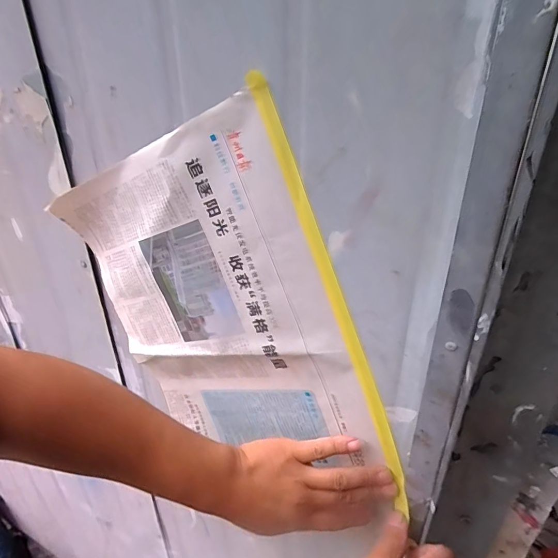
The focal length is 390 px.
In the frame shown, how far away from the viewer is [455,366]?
0.939 feet

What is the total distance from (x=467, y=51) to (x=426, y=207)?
0.09 metres

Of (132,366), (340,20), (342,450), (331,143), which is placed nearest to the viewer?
(340,20)

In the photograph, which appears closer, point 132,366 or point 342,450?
point 342,450

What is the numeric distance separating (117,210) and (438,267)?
0.31 m

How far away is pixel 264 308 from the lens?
1.154ft

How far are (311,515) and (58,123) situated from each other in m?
0.45

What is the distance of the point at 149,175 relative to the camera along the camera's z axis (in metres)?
0.35

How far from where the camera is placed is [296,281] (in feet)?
1.07

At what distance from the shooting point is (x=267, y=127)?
0.29 m

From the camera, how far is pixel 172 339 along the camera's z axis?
0.42 metres

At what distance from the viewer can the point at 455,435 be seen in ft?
1.39

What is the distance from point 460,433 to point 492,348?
11.5 centimetres

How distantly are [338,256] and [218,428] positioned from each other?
0.28 meters

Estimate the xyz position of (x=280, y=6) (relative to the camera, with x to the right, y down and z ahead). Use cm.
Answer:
(0.1, -17.6, 24.9)

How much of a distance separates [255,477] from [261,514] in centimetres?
3.2

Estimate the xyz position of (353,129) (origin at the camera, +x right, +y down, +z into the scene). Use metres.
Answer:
(0.050, -0.100, 0.259)

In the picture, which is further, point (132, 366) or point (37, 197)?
point (132, 366)

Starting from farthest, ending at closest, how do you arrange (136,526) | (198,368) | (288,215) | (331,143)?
(136,526)
(198,368)
(288,215)
(331,143)

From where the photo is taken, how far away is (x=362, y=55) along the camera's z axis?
0.24 meters

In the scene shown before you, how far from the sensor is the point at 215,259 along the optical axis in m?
0.36

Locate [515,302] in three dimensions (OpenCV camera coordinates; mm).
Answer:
(210, 21, 341)

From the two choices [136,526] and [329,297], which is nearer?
[329,297]
